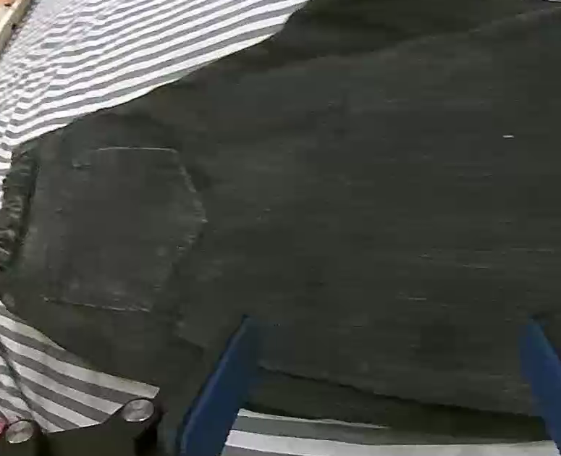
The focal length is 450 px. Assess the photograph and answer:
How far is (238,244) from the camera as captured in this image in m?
0.273

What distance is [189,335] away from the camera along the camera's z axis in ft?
0.882

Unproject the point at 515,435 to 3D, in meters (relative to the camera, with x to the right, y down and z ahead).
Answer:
(0.095, 0.092, 0.157)

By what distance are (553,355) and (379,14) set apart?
0.251 m

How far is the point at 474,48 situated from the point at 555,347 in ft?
0.663

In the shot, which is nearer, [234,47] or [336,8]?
[336,8]

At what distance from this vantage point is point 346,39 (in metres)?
0.279

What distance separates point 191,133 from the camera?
32.3cm

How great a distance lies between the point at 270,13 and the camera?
1.133 ft

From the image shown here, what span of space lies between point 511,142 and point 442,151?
0.126 feet

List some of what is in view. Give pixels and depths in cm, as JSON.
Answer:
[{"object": "dark pants", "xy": [392, 175], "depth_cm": 23.9}]

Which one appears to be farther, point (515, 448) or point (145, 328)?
point (145, 328)

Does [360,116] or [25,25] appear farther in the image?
[25,25]

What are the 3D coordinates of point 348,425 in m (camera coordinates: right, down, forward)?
(0.029, 0.095, 0.199)

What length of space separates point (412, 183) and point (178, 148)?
0.586ft

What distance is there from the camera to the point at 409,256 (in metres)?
0.213

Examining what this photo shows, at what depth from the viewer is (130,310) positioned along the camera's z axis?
29.9 cm

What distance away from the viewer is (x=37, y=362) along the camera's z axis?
1.102 feet
